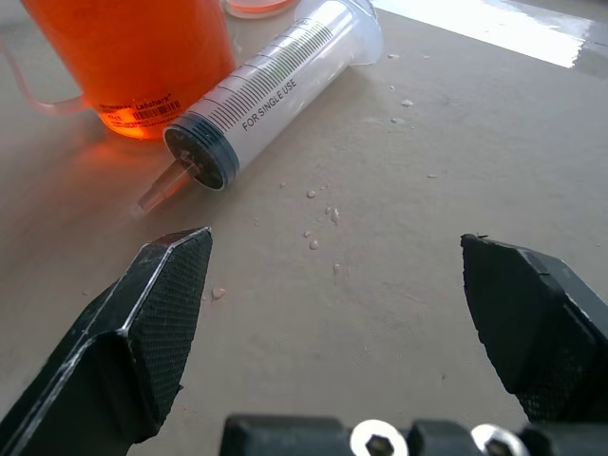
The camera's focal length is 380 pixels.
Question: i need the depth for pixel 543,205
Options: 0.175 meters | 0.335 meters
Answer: 0.175 meters

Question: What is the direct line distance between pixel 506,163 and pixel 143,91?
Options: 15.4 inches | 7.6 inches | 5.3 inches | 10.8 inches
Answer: 7.6 inches

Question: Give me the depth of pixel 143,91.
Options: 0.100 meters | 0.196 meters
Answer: 0.196 meters

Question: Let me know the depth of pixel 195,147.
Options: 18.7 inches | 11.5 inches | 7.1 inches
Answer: 7.1 inches

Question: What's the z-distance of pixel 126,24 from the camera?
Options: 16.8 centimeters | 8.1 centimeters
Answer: 16.8 centimeters

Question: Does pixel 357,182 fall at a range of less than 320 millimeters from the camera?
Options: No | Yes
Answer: Yes

